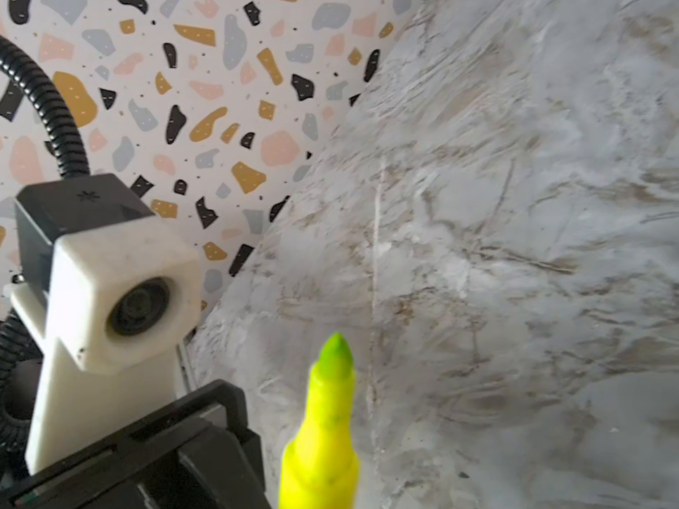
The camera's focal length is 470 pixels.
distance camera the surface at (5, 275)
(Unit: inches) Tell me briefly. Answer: The camera is 24.6 in from the surface at (5, 275).
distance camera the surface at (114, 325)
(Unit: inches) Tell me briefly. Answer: The camera is 4.5 in from the surface at (114, 325).
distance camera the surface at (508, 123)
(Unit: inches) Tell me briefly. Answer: The camera is 17.6 in from the surface at (508, 123).
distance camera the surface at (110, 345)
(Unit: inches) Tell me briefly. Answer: The camera is 4.5 in from the surface at (110, 345).
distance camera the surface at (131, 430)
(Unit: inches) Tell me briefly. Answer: The camera is 6.1 in from the surface at (131, 430).
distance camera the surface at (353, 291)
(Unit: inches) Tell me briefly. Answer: The camera is 18.9 in from the surface at (353, 291).
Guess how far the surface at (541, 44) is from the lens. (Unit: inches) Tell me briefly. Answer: It's 18.5 in away.
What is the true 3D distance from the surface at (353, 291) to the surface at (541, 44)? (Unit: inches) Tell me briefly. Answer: About 10.9 in apart.
